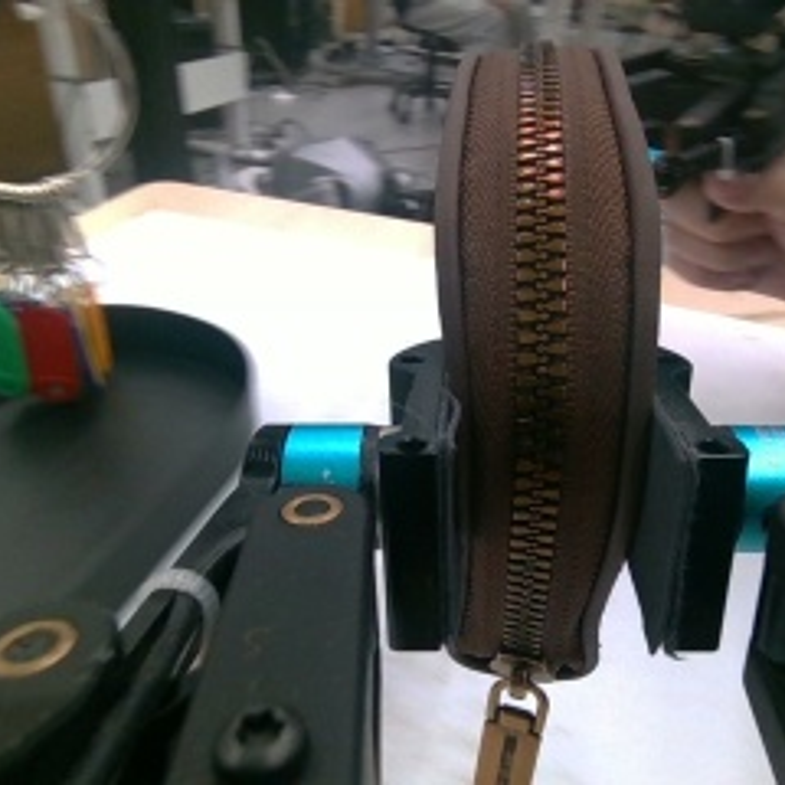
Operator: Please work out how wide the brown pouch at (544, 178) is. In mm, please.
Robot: about 25 millimetres
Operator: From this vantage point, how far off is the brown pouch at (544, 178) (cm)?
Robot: about 8.6 centimetres
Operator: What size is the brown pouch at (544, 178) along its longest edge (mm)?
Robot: about 89 millimetres
